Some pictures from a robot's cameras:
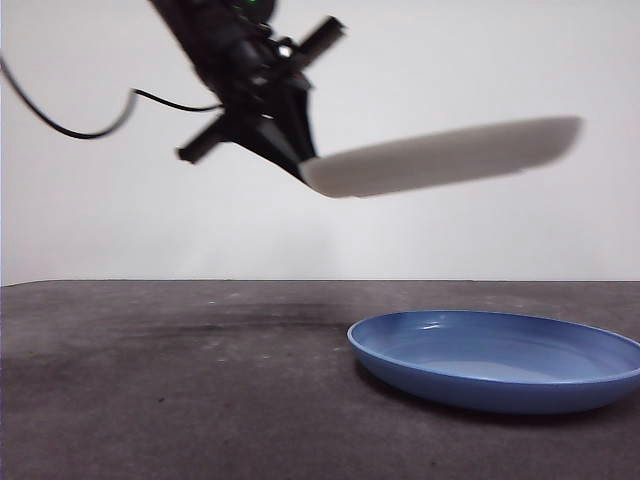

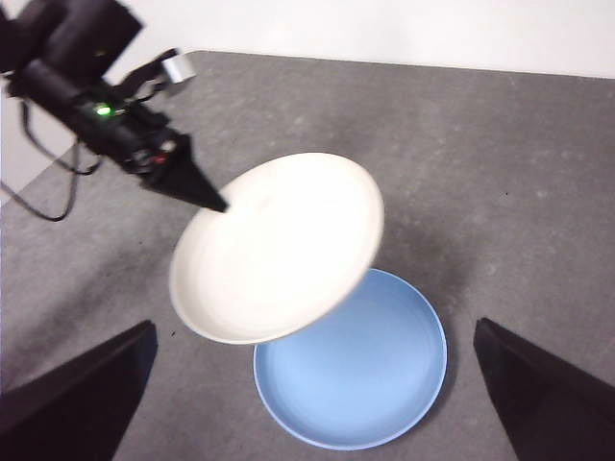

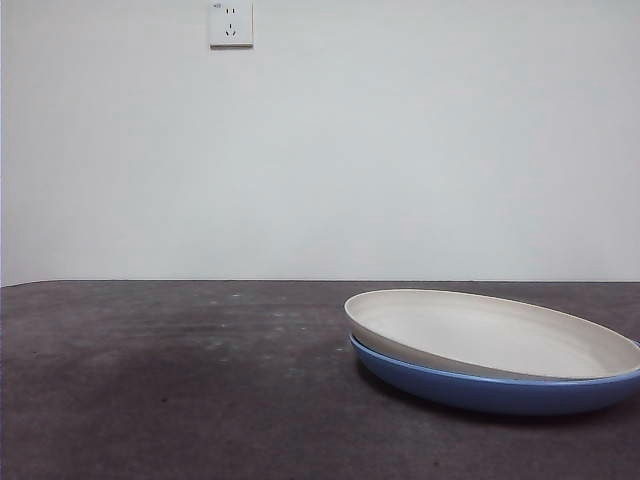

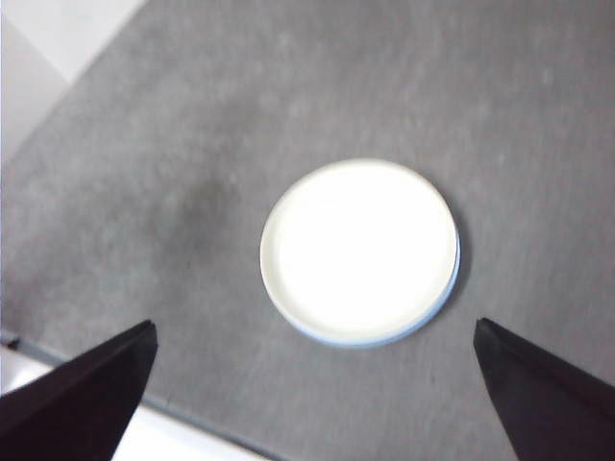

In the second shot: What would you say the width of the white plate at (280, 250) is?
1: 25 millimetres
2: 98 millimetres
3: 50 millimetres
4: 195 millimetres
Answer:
4
